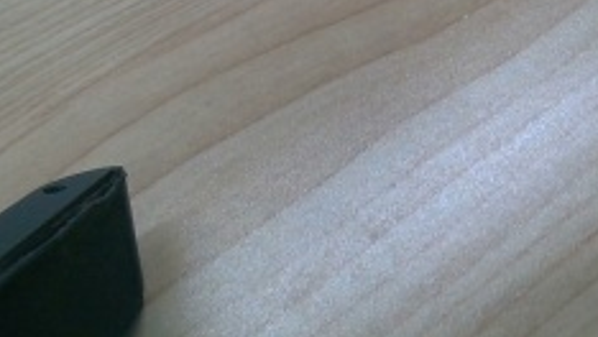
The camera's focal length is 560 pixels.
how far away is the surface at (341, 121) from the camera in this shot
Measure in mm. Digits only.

111

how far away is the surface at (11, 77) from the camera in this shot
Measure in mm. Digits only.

125

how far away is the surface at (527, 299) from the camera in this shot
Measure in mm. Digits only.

92

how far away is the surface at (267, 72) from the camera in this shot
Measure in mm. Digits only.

118

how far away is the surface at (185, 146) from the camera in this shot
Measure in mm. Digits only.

113

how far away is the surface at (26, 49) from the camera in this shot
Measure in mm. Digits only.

127

